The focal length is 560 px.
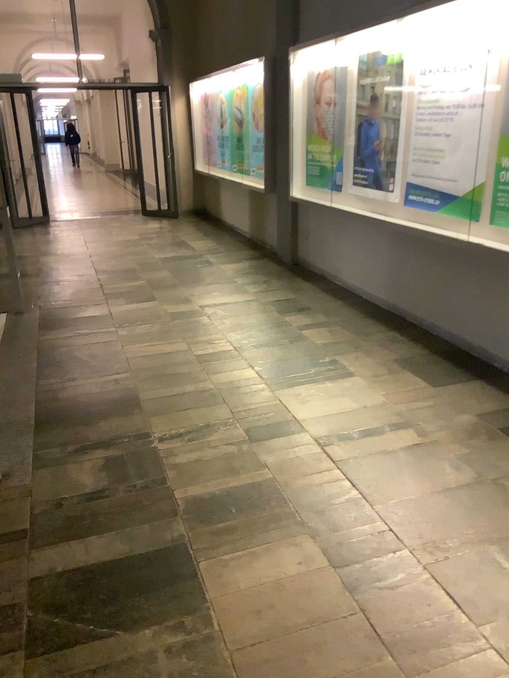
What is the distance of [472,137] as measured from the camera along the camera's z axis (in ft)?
11.4

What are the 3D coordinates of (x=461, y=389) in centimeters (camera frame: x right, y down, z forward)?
(124, 34, 336)

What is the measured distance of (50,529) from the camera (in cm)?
223

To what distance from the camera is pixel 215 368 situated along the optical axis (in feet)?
12.2

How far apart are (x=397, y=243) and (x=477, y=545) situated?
2855mm

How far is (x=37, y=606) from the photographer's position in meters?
1.87

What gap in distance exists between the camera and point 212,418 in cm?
308

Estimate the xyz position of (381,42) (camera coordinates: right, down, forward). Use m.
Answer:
(0.96, -2.16, 4.20)

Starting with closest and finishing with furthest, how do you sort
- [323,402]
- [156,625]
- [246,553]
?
[156,625]
[246,553]
[323,402]

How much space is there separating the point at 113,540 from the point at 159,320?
2633 mm

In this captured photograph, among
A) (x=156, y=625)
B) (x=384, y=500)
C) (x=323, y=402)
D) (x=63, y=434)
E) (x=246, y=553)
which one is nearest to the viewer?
(x=156, y=625)

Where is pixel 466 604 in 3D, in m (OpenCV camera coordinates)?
(0.70, 0.89, 1.85)

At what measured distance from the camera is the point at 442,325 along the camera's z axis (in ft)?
13.5

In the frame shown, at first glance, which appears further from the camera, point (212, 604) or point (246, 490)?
point (246, 490)

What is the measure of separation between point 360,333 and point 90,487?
2448 mm

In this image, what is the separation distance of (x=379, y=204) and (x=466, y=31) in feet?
4.67

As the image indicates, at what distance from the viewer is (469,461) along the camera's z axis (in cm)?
263

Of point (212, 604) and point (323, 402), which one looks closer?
point (212, 604)

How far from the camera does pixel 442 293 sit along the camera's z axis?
160 inches

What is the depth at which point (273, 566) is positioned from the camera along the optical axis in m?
2.03

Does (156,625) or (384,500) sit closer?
(156,625)

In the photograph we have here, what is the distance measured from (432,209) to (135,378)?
2354 millimetres

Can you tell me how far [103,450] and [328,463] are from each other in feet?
3.63
